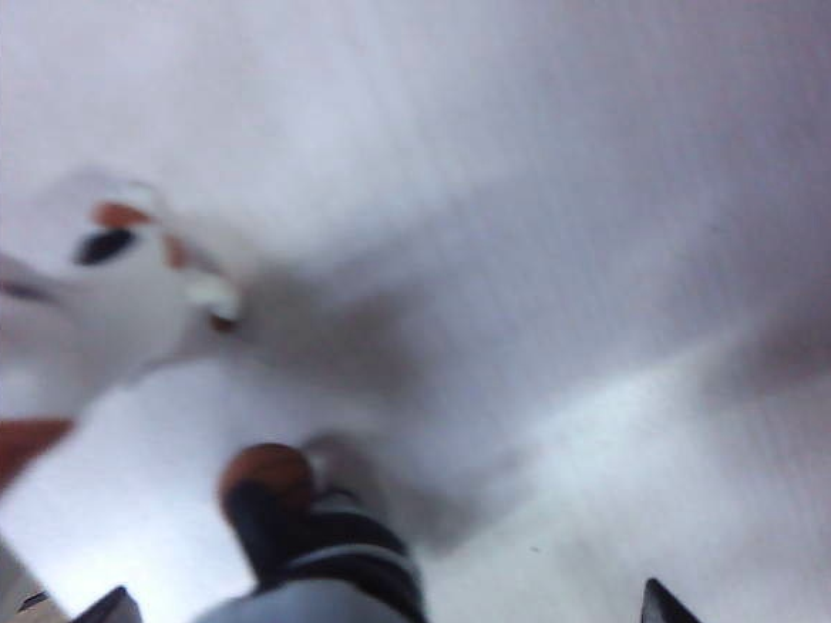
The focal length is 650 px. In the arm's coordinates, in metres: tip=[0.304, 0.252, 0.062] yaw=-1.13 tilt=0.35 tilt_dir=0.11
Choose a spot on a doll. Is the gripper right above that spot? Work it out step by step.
Doll: pixel (326, 599)
Spot straight below the gripper: (394, 590)
Error right in the picture ≈ -0.008 m
Error up in the picture ≈ 0.011 m
Picture right, in the arm's axes = (cos(yaw), sin(yaw)) = (cos(-1.13), sin(-1.13)) = (0.427, -0.904)
Picture up, in the arm's axes = (-sin(yaw), cos(yaw)) = (0.904, 0.427)
Move = error right × picture right + error up × picture up = -0.008 × (0.427, -0.904) + 0.011 × (0.904, 0.427) = (0.007, 0.012) m
Target = tip + move = (0.304, 0.252) + (0.007, 0.012) = (0.311, 0.264) m
Distance to move = √(0.007² + 0.012²) = 0.014 m
Lined up (within 0.02 m)? 0.014 < 0.02, so yes
